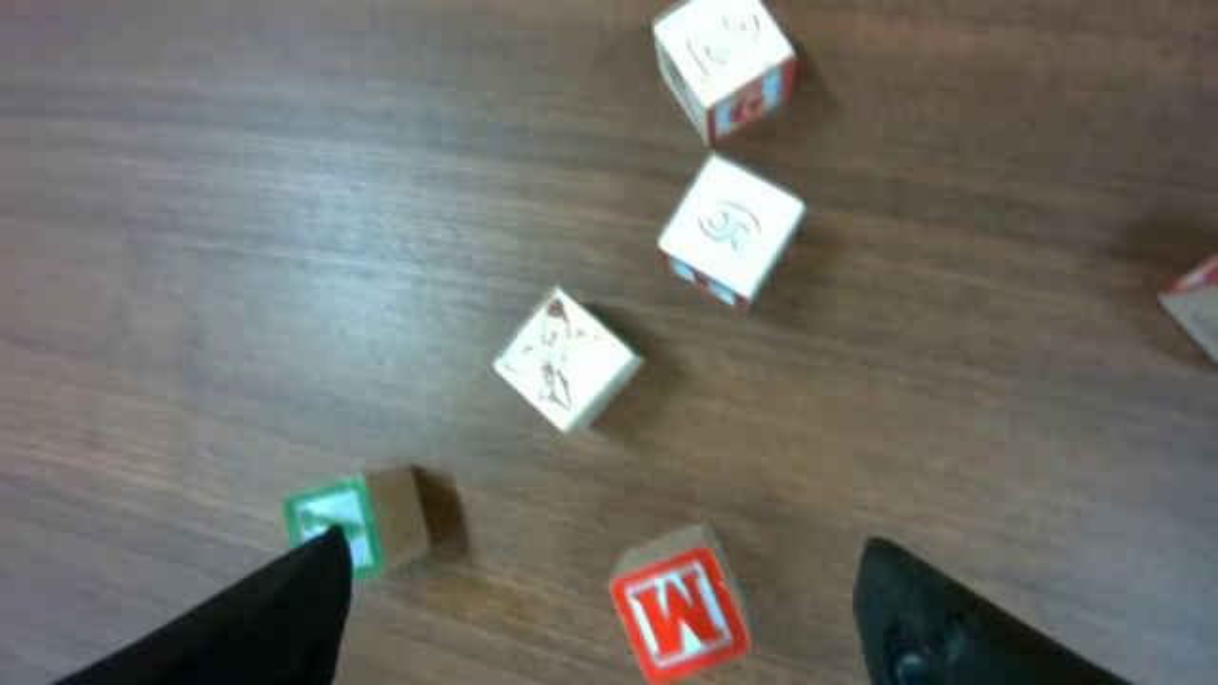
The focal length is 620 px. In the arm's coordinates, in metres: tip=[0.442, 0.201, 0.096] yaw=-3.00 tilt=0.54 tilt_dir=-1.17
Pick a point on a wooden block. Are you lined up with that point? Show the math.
Wooden block: at (678, 600)
Spot straight below the gripper: (652, 480)
Error right in the image ~ 0.009 m
Error up in the image ~ -0.028 m
Image right, in the arm's axes = (cos(yaw), sin(yaw)) = (cos(-3.00), sin(-3.00)) = (-0.990, -0.141)
Image up, in the arm's axes = (-sin(yaw), cos(yaw)) = (0.141, -0.990)
Move = error right * image right + error up * image up = 0.009 * (-0.990, -0.141) + (-0.028) * (0.141, -0.990) = (-0.013, 0.026) m
Goal = tip + move = (0.442, 0.201) + (-0.013, 0.026) = (0.429, 0.227) m
Length of the move = sqrt((-0.013)**2 + 0.026**2) = 0.029 m
Lined up (within 0.02 m)? 0.029 >= 0.02, so no
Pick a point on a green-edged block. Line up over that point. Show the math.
Green-edged block: at (335, 505)
Spot straight below the gripper: (652, 480)
Error right in the image ~ -0.092 m
Error up in the image ~ -0.006 m
Image right, in the arm's axes = (cos(yaw), sin(yaw)) = (cos(-3.00), sin(-3.00)) = (-0.990, -0.141)
Image up, in the arm's axes = (-sin(yaw), cos(yaw)) = (0.141, -0.990)
Move = error right * image right + error up * image up = -0.092 * (-0.990, -0.141) + (-0.006) * (0.141, -0.990) = (0.090, 0.019) m
Goal = tip + move = (0.442, 0.201) + (0.090, 0.019) = (0.532, 0.220) m
Length of the move = sqrt(0.090**2 + 0.019**2) = 0.092 m
Already lined up (within 0.02 m)? 0.092 >= 0.02, so no
